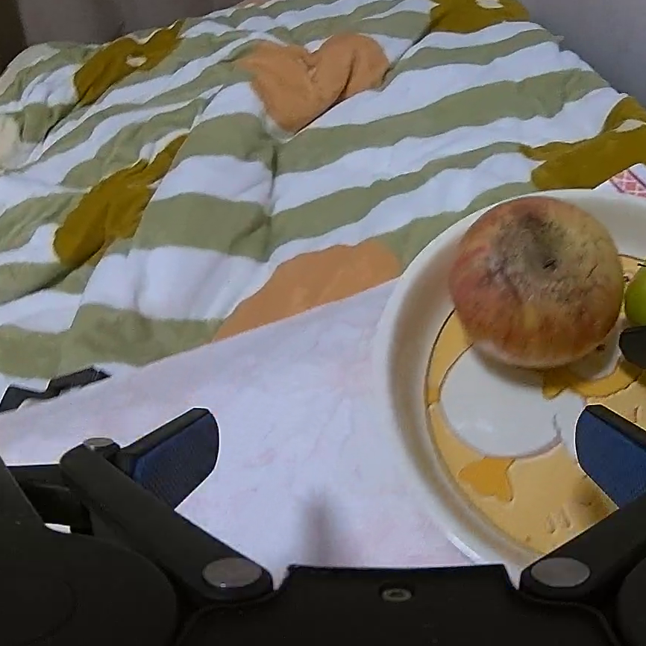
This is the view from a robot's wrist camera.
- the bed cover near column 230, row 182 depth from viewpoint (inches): 23.2
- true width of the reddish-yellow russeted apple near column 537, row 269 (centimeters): 6.9
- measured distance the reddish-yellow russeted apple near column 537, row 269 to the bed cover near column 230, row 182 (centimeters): 46.5
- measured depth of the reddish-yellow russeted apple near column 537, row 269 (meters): 0.205
